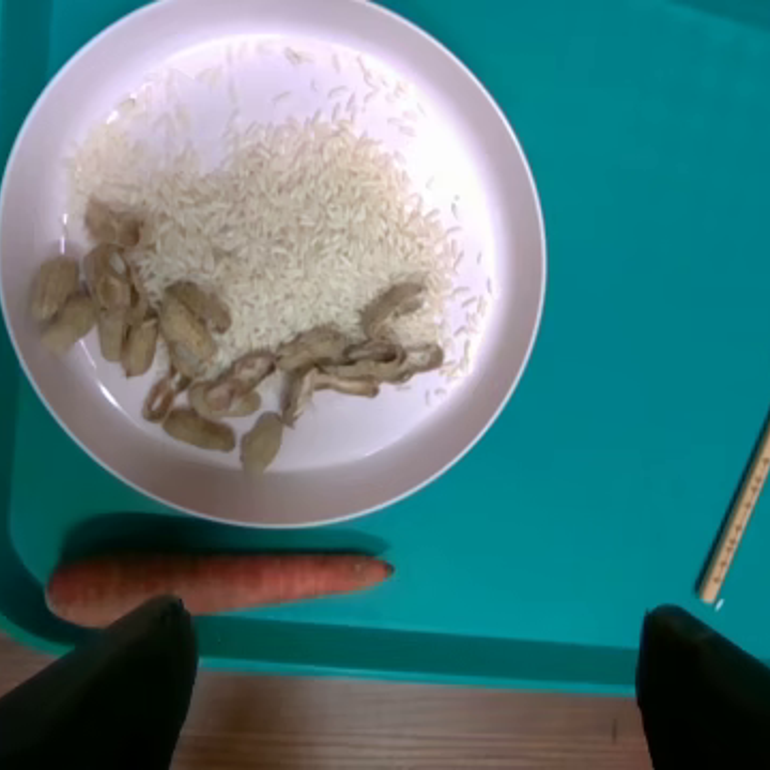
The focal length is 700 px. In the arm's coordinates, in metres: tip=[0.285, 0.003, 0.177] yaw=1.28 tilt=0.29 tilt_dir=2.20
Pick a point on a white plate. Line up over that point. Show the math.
White plate: pixel (210, 56)
Where the gripper would land: (335, 377)
Error right in the image ≈ -0.040 m
Error up in the image ≈ 0.110 m
Image right, in the arm's axes = (cos(yaw), sin(yaw)) = (cos(1.28), sin(1.28)) = (0.287, 0.958)
Image up, in the arm's axes = (-sin(yaw), cos(yaw)) = (-0.958, 0.287)
Move = error right × image right + error up × image up = -0.040 × (0.287, 0.958) + 0.110 × (-0.958, 0.287) = (-0.117, -0.007) m
Target = tip + move = (0.285, 0.003) + (-0.117, -0.007) = (0.168, -0.004) m
Length of the move = √((-0.117)² + (-0.007)²) = 0.117 m
Lined up to begin with (within 0.02 m)? 0.117 ≥ 0.02, so no
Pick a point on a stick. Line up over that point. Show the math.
Stick: pixel (756, 473)
Where the gripper would land: (335, 377)
Error right in the image ≈ 0.190 m
Error up in the image ≈ -0.053 m
Image right, in the arm's axes = (cos(yaw), sin(yaw)) = (cos(1.28), sin(1.28)) = (0.287, 0.958)
Image up, in the arm's axes = (-sin(yaw), cos(yaw)) = (-0.958, 0.287)
Move = error right × image right + error up × image up = 0.190 × (0.287, 0.958) + (-0.053) × (-0.958, 0.287) = (0.105, 0.167) m
Target = tip + move = (0.285, 0.003) + (0.105, 0.167) = (0.390, 0.170) m
Length of the move = √(0.105² + 0.167²) = 0.197 m
Lined up to begin with (within 0.02 m)? 0.197 ≥ 0.02, so no
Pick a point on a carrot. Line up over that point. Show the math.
Carrot: pixel (101, 587)
Where the gripper would land: (335, 377)
Error right in the image ≈ -0.087 m
Error up in the image ≈ -0.075 m
Image right, in the arm's axes = (cos(yaw), sin(yaw)) = (cos(1.28), sin(1.28)) = (0.287, 0.958)
Image up, in the arm's axes = (-sin(yaw), cos(yaw)) = (-0.958, 0.287)
Move = error right × image right + error up × image up = -0.087 × (0.287, 0.958) + (-0.075) × (-0.958, 0.287) = (0.047, -0.105) m
Target = tip + move = (0.285, 0.003) + (0.047, -0.105) = (0.332, -0.102) m
Length of the move = √(0.047² + (-0.105)²) = 0.115 m
Lined up to begin with (within 0.02 m)? 0.115 ≥ 0.02, so no
